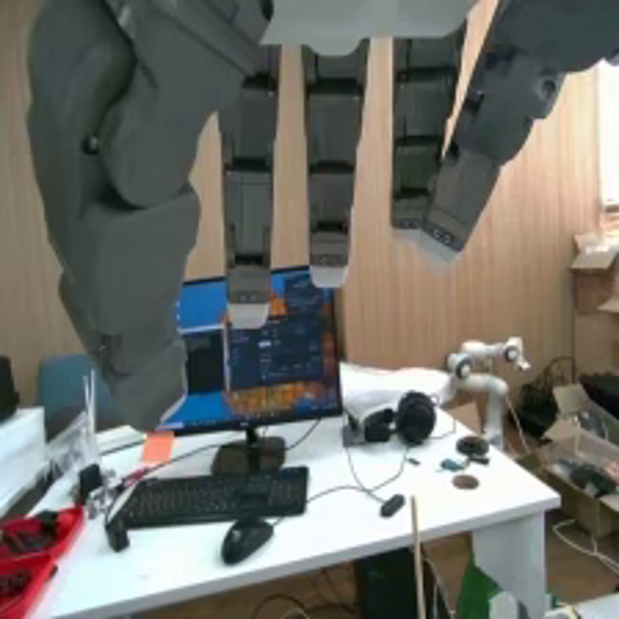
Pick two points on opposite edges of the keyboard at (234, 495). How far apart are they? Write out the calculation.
Real size: about 43.5 cm
Edges: (124, 505), (306, 490)
Size in pixels = sqrt((306 - 124)^2 + (505 - 490)^2) = 183 px
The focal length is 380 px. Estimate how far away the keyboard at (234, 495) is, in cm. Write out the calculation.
Distance = focal length * real size / size in pixels = 380 * 43.5 / 183 = 90.3 cm
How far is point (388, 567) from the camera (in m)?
1.05
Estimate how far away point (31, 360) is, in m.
2.52
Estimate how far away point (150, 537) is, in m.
0.80
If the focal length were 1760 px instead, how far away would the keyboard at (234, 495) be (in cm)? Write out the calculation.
Distance = focal length * real size / size in pixels = 1760 * 43.5 / 183 = 418.4 cm
